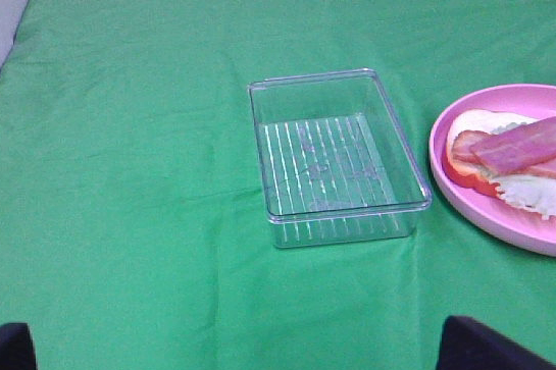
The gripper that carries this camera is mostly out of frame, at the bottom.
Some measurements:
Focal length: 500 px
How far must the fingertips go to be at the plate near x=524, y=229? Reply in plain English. From the end effector fingertips to the plate it is 39.3 cm.
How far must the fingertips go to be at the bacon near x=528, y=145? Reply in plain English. From the end effector fingertips to the bacon near x=528, y=145 it is 42.3 cm.
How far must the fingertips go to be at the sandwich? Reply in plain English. From the end effector fingertips to the sandwich it is 41.5 cm.
